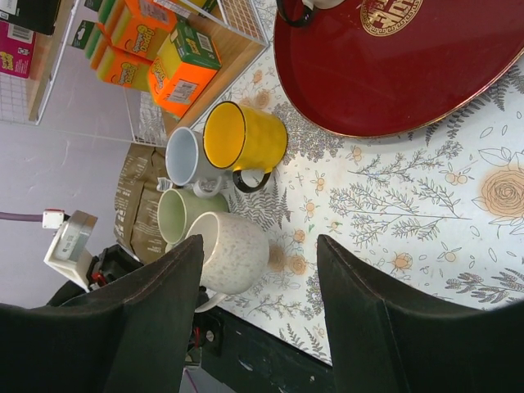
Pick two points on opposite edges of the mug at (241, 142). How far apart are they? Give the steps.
Real span ≈ 11.4 cm
Edge pixels: (207, 120), (276, 165)
Apparent span = √((276 − 207)² + (165 − 120)²) = 82 px
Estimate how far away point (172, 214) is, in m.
0.538
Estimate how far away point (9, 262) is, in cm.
66.0
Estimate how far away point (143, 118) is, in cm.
76.2
